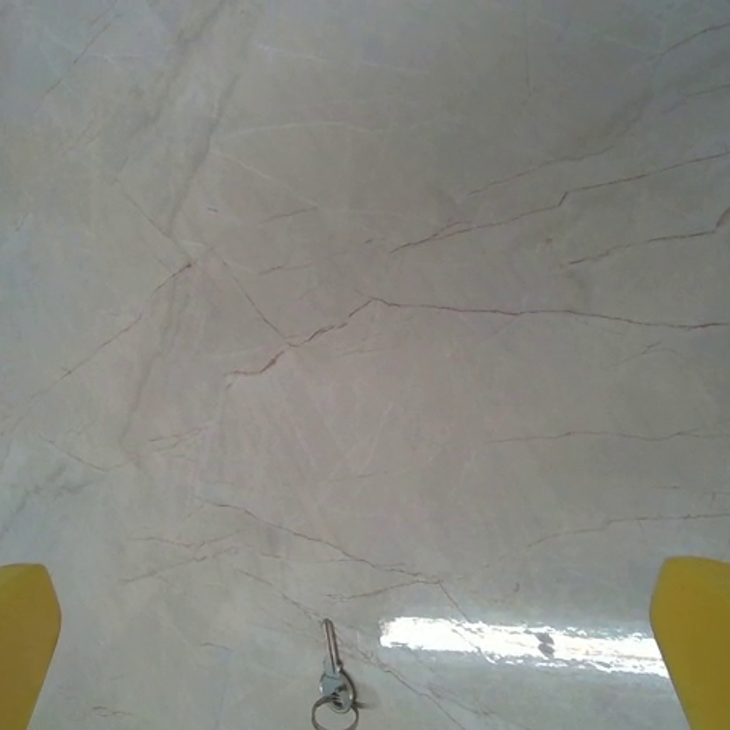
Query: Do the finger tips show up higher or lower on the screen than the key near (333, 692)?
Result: higher
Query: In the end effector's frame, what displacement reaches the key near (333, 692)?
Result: left: 0.2 in, then down: 4.5 in, then forward: 2.5 in
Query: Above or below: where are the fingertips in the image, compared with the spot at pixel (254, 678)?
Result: above
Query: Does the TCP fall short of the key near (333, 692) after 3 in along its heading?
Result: nope
